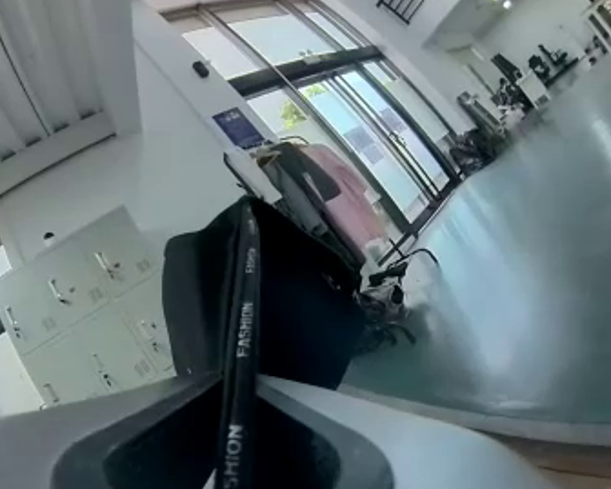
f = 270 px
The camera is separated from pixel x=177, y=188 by 194 cm.
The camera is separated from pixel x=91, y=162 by 168 cm.
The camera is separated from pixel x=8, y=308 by 86 cm.
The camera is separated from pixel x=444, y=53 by 543 cm.
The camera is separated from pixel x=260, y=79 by 305 cm.
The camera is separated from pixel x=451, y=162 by 427 cm.
